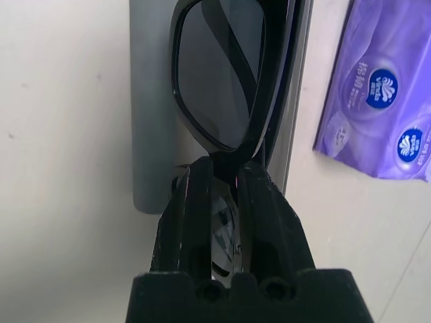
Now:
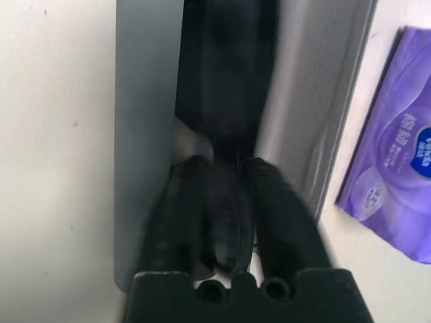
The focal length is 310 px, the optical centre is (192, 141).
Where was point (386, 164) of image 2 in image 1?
[348, 106]
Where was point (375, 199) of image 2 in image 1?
[342, 136]
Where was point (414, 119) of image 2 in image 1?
[366, 65]
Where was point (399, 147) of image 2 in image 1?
[357, 90]
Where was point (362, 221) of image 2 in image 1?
[335, 157]
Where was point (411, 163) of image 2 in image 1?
[366, 101]
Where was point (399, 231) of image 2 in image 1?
[361, 156]
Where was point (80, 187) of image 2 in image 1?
[104, 130]
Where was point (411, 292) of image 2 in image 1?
[388, 234]
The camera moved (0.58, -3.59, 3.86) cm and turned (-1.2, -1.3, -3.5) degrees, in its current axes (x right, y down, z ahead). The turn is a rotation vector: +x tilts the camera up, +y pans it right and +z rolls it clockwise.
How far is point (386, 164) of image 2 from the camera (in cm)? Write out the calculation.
Same point in image 1: (348, 106)
Lens distortion: small
Without the rotation = (348, 106) rotated by (1.2, 1.3, 3.5) degrees = (359, 109)
Disparity in y = 109 - 164 = -55 px
Pixels from centre = 109 - 141 = -32 px
Depth = (focal length * move down - pixels from centre * move ahead) / disparity = (310 * (-3.59) - (-32) * 3.86) / (-55) = (-1112.9 - (-123.52)) / (-55) = -989.38 / (-55) = 18.0 cm
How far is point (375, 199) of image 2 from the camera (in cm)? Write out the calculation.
Same point in image 1: (342, 136)
Lens distortion: small
Without the rotation = (342, 136) rotated by (1.2, 1.3, 3.5) degrees = (351, 139)
Disparity in y = 139 - 199 = -60 px
Pixels from centre = 139 - 141 = -2 px
Depth = (focal length * move down - pixels from centre * move ahead) / disparity = (310 * (-3.59) - (-2) * 3.86) / (-60) = (-1112.9 - (-7.72)) / (-60) = -1105.18 / (-60) = 18.4 cm
